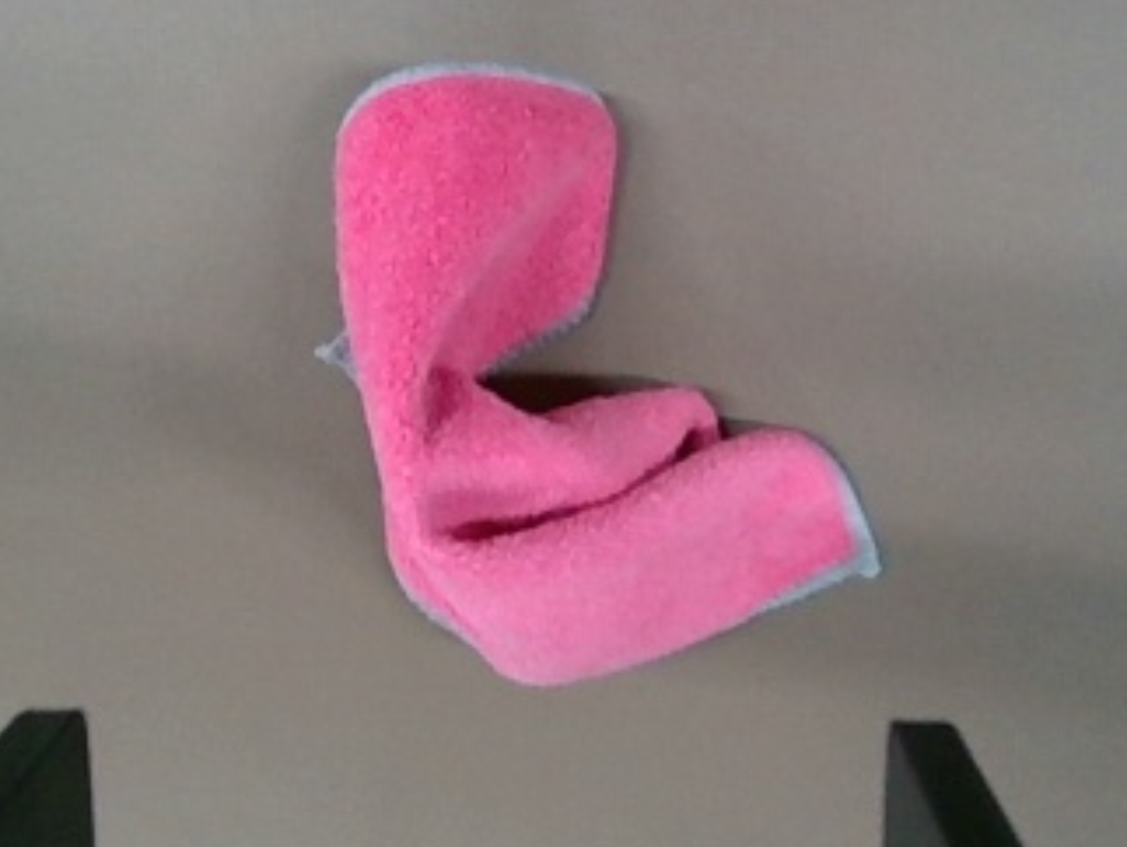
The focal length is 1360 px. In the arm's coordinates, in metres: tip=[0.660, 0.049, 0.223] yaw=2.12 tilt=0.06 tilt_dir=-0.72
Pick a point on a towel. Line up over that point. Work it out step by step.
Towel: pixel (586, 540)
Where the gripper would land: (581, 408)
Gap right in the image ~ 0.003 m
Gap up in the image ~ -0.026 m
Image right, in the arm's axes = (cos(yaw), sin(yaw)) = (cos(2.12), sin(2.12)) = (-0.522, 0.853)
Image up, in the arm's axes = (-sin(yaw), cos(yaw)) = (-0.853, -0.522)
Move = gap right * image right + gap up * image up = 0.003 * (-0.522, 0.853) + (-0.026) * (-0.853, -0.522) = (0.021, 0.016) m
Goal = tip + move = (0.660, 0.049) + (0.021, 0.016) = (0.681, 0.065) m
Distance to move = sqrt(0.021**2 + 0.016**2) = 0.026 m
Lined up already (within 0.02 m)? 0.026 >= 0.02, so no
